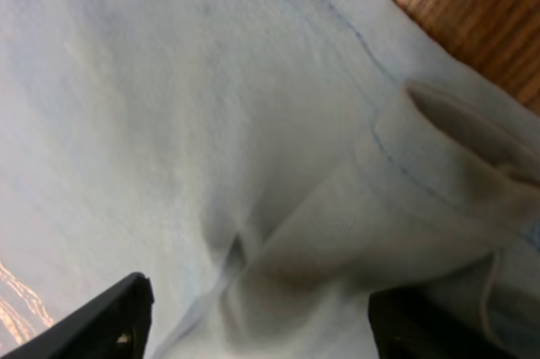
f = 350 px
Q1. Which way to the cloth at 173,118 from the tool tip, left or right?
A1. Left.

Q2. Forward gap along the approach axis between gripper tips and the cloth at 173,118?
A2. Approximately 1.3 in.

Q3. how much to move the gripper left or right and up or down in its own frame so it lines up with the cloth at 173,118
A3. Left by 1.1 in, up by 1.6 in.

